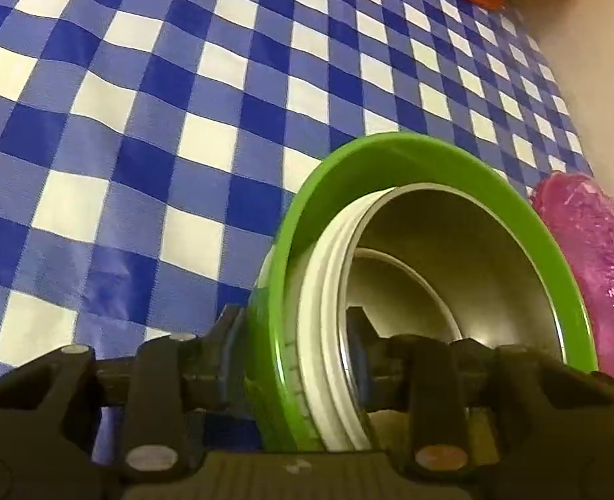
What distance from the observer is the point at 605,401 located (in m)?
0.074

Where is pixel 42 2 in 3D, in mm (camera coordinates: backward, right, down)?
(-209, -140, -127)

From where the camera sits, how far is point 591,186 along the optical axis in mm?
329

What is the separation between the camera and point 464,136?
0.354m

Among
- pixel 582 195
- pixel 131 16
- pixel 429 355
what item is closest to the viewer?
pixel 429 355

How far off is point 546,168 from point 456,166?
28.4 centimetres

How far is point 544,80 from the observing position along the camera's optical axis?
0.505m

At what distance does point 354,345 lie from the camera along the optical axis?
0.389ft

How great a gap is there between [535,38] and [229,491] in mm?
669

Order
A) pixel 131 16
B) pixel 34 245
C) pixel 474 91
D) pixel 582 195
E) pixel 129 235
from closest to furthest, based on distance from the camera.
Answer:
pixel 34 245, pixel 129 235, pixel 131 16, pixel 582 195, pixel 474 91

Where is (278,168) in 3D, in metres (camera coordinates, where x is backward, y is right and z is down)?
(-0.247, -0.014, -0.041)

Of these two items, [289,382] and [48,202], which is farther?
[48,202]

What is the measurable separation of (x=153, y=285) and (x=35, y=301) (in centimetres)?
4.8

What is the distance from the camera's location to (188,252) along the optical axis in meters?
0.203

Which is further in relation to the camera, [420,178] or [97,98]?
[97,98]

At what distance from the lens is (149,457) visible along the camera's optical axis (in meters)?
0.064

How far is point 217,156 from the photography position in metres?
0.230

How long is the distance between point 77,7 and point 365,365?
233 mm

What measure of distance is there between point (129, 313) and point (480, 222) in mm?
136

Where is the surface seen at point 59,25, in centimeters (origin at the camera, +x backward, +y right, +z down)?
(-21.1, -12.7, -11.2)

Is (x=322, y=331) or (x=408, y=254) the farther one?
(x=408, y=254)

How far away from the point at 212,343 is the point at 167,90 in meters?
0.161

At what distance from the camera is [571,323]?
174 mm
